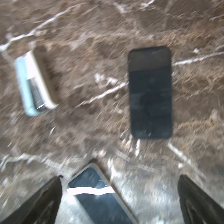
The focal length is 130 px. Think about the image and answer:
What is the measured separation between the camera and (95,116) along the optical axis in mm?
242

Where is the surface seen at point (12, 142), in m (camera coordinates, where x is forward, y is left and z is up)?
(0.278, 0.207, -0.060)

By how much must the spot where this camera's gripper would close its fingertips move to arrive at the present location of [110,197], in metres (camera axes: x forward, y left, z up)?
(0.143, 0.007, -0.101)

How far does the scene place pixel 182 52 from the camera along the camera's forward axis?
0.209m

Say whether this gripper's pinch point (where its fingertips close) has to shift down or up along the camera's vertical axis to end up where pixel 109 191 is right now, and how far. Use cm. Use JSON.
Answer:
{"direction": "down", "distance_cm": 8.9}

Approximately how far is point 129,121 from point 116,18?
0.590ft

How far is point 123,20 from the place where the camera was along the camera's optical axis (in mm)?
226

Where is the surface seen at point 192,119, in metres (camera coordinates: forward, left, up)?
(0.209, -0.140, -0.012)

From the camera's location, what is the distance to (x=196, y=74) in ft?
0.675

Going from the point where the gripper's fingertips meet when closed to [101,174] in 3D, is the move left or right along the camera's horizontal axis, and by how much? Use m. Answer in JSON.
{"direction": "left", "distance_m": 0.024}

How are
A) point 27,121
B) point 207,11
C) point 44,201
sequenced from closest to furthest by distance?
point 44,201 < point 207,11 < point 27,121

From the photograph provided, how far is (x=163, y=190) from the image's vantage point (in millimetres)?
222

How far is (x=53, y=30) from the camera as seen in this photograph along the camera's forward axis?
25.2 centimetres

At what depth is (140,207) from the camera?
0.759 feet

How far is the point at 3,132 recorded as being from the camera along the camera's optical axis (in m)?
0.281

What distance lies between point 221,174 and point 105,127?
21.4 cm

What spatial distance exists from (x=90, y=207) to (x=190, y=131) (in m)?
0.229

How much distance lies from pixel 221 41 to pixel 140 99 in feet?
0.529

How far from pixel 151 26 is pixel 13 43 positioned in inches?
10.94

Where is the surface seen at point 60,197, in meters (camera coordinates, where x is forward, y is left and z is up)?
(0.098, 0.039, -0.060)

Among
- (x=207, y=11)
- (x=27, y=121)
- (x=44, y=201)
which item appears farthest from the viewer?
(x=27, y=121)

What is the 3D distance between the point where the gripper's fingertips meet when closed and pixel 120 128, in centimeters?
14.1

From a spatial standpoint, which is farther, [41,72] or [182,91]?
[41,72]

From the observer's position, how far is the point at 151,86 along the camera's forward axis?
21.1 centimetres

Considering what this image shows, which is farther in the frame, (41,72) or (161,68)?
(41,72)

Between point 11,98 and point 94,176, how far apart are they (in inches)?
8.93

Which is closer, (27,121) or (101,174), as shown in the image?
(101,174)
